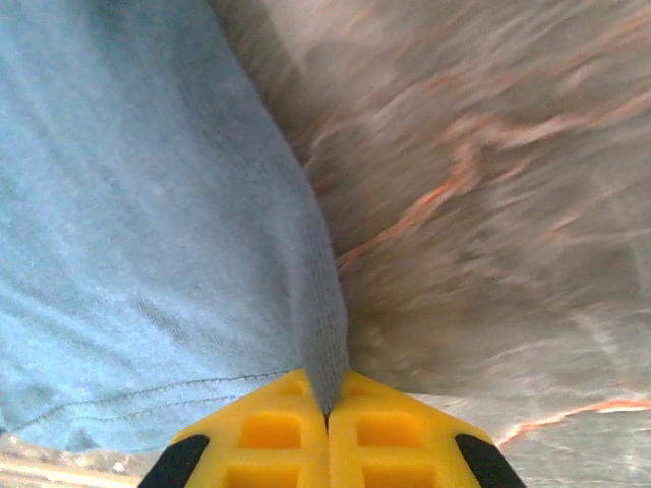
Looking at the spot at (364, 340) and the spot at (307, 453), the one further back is the spot at (364, 340).
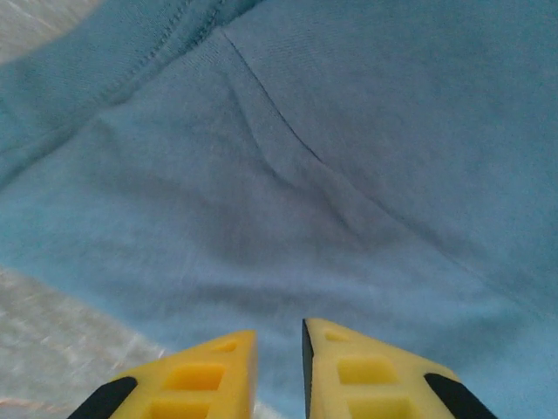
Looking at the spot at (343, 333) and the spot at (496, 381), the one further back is the spot at (496, 381).
